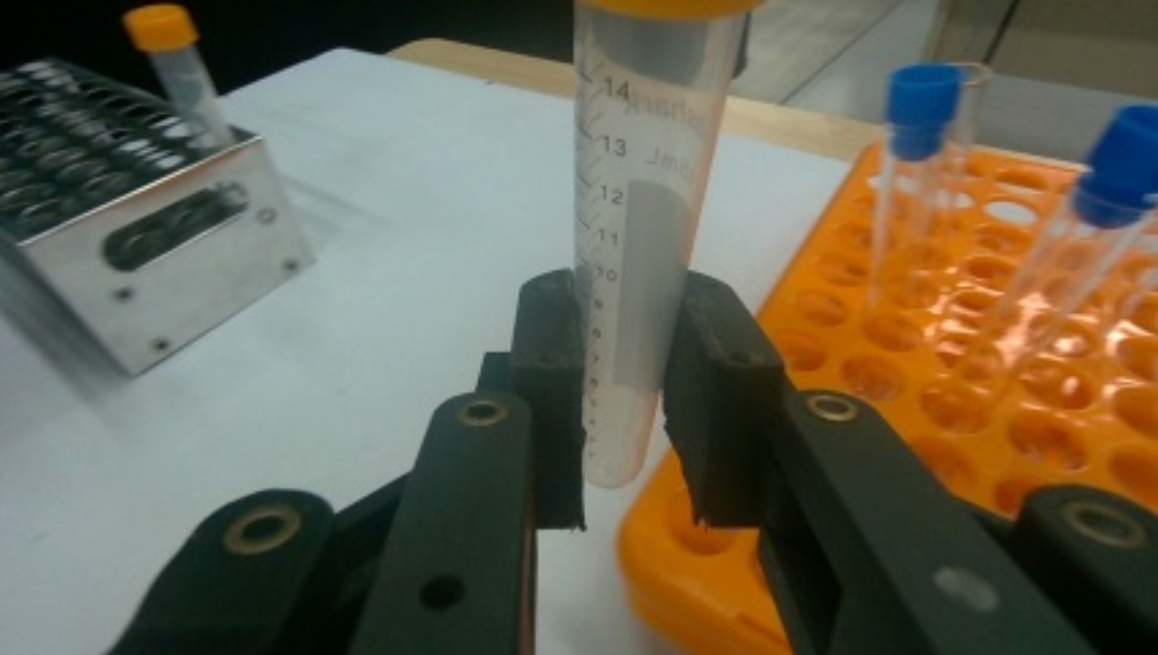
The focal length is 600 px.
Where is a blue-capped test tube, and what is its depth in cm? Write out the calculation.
Position in the image: (913, 189)
Opposite edges: (876, 186), (950, 194)
Span in the image = √((950 − 876)² + (194 − 186)²) = 74 px
True span ≈ 1.9 cm
Distance = focal length × true span ÷ span in the image = 600 × 1.9 ÷ 74 = 15.4 cm
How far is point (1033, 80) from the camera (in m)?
1.22
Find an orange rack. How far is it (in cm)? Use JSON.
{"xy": [1066, 429], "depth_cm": 15.9}
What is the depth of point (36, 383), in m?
0.27
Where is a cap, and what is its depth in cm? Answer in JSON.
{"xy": [176, 34], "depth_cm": 23.8}
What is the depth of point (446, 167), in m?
0.39
